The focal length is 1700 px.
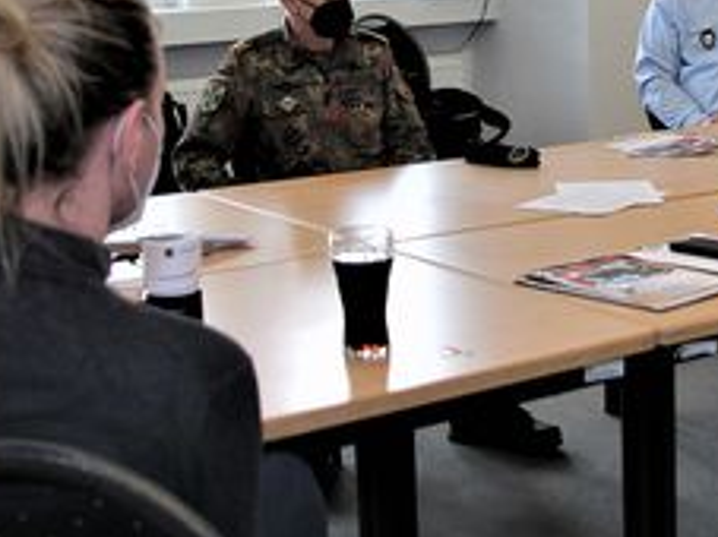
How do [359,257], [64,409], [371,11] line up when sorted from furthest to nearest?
1. [371,11]
2. [359,257]
3. [64,409]

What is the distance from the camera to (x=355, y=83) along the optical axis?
407cm

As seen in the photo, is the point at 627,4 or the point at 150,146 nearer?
the point at 150,146

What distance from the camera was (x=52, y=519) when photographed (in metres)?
1.24

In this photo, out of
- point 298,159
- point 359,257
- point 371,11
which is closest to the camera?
point 359,257

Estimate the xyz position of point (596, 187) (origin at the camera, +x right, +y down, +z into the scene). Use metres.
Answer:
(0.45, -0.15, 3.23)

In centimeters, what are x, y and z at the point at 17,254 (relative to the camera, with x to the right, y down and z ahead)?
(-27, -1, 142)

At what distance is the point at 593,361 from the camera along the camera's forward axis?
6.94 feet

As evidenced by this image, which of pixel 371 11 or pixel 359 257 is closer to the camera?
pixel 359 257

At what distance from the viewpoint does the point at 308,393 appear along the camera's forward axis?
1979mm

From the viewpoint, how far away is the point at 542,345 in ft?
6.96

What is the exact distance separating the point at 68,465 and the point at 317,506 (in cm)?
64

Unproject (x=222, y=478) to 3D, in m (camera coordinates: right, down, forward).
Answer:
(-0.11, 0.17, 1.43)

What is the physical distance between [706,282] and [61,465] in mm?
1359

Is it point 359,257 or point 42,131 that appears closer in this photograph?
point 42,131

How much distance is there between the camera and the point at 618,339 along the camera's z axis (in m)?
2.14

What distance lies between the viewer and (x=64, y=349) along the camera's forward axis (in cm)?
138

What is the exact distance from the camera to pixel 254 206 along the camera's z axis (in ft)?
10.7

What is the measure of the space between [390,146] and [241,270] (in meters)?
1.47

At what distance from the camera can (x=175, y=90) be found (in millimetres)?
5838

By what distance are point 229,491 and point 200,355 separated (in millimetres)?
119

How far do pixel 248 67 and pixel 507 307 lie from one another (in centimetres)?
178

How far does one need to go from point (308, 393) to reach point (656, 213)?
1.19 meters
